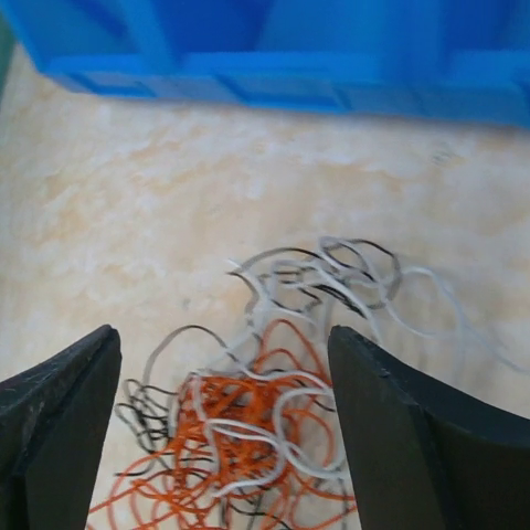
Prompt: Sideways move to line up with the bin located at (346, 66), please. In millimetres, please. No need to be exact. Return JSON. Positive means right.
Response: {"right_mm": 52}

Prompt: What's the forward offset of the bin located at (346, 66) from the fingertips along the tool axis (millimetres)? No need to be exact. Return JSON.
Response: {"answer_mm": 126}

